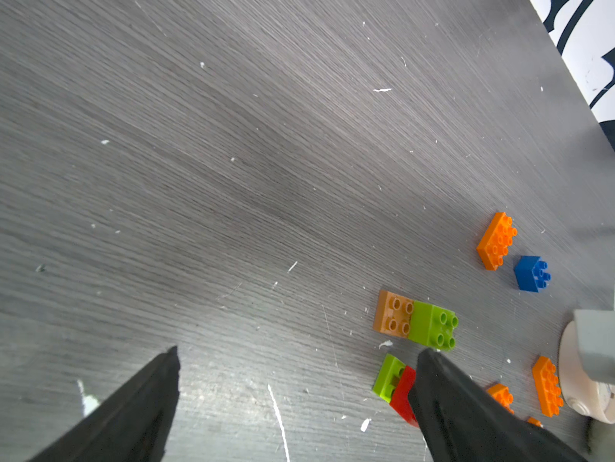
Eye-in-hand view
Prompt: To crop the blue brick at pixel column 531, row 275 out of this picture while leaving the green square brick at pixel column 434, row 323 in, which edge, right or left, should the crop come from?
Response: right

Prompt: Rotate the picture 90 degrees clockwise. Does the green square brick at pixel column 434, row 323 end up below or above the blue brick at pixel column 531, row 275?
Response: above

